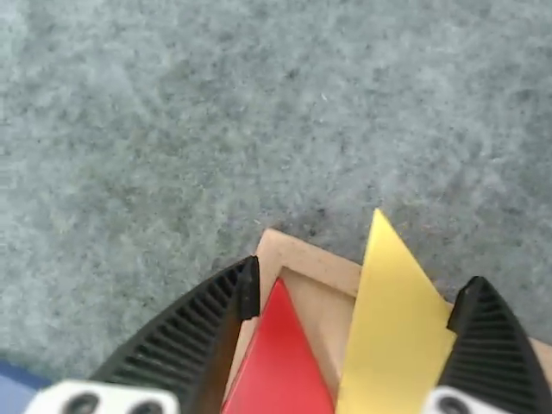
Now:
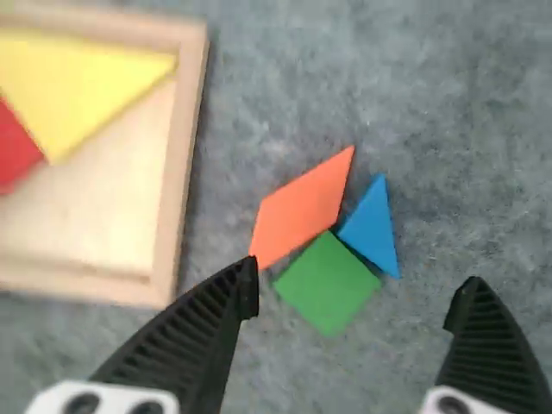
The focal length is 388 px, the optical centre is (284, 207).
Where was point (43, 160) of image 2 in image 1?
out of view
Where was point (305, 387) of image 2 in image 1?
out of view
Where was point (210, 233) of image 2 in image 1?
out of view
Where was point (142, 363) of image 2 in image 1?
on the gripper
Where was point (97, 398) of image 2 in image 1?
on the gripper
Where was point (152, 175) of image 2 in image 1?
out of view
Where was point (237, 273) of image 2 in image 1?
on the gripper
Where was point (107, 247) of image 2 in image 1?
out of view
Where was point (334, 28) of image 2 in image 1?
out of view
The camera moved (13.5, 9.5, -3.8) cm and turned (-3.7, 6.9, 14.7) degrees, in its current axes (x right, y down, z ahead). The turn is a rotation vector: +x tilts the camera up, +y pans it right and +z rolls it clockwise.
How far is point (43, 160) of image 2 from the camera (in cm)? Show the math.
In image 1: out of view, so can't triangulate
Depth by eye ≈ 17.7 cm
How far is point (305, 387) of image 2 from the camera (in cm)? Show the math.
In image 1: out of view, so can't triangulate
Depth by eye ≈ 18.8 cm
